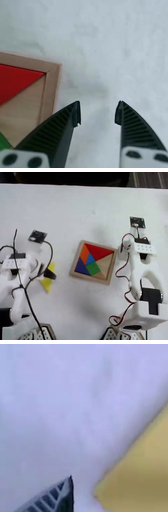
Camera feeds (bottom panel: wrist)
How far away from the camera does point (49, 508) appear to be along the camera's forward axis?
104mm

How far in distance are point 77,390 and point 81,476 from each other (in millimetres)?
38

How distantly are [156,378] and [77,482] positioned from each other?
56mm

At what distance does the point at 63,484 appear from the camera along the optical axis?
0.117m

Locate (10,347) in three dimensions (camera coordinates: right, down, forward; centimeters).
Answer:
(-2.9, -3.2, 12.3)

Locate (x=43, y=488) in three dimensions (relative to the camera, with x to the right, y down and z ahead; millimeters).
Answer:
(-18, 27, 137)

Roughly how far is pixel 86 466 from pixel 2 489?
4.0cm

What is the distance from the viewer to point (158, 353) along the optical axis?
0.390ft

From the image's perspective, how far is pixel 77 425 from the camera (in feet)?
0.420

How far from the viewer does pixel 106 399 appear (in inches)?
4.91

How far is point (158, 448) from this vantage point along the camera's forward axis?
0.125 metres

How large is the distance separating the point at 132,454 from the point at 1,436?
0.057 m

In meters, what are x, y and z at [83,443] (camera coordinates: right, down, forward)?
(0.000, 0.007, 0.130)

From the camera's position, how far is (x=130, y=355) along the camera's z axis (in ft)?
0.393

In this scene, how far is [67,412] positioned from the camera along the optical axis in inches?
5.00

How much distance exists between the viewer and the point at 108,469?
0.132 meters

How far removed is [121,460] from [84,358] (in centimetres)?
4.5
